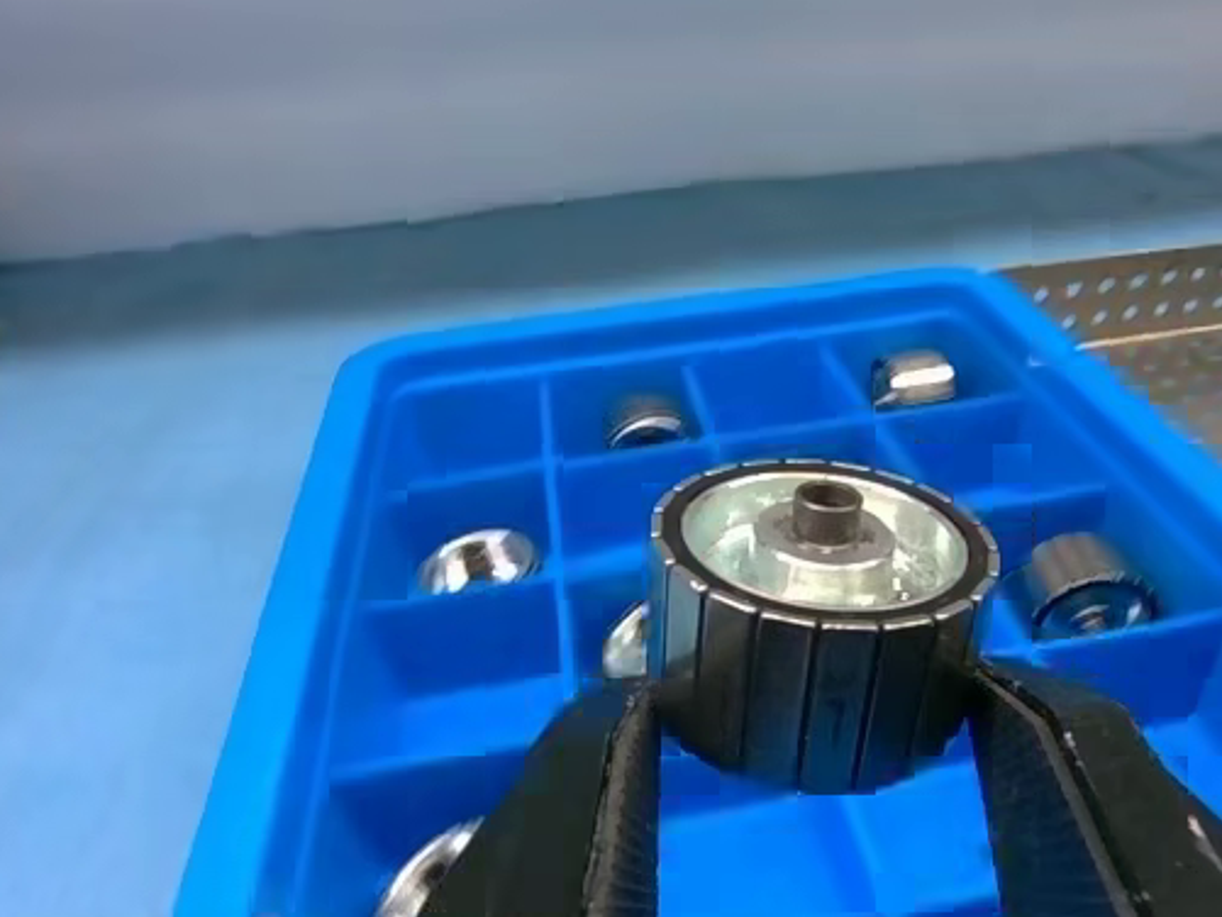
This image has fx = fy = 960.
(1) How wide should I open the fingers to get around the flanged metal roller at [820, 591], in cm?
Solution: approximately 3.1 centimetres
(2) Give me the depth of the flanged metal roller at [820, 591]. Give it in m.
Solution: approximately 0.091 metres
